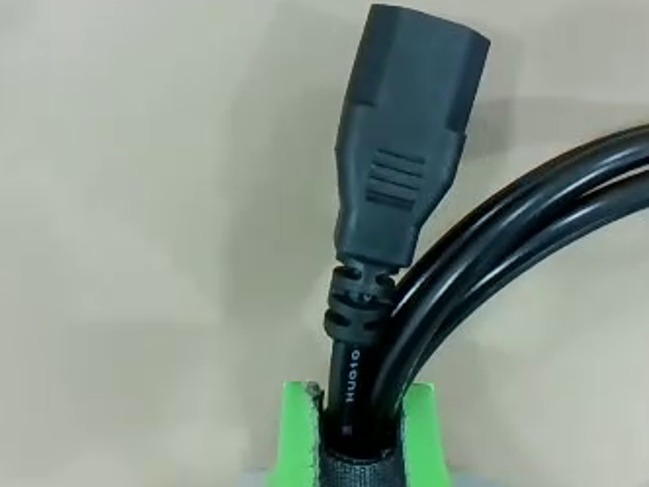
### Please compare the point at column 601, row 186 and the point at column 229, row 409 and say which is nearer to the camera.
The point at column 601, row 186.

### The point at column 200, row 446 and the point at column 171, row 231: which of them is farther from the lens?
The point at column 200, row 446.

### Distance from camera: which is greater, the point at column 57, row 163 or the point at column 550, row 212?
The point at column 57, row 163.

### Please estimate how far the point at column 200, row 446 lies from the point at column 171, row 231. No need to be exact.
About 7 centimeters.

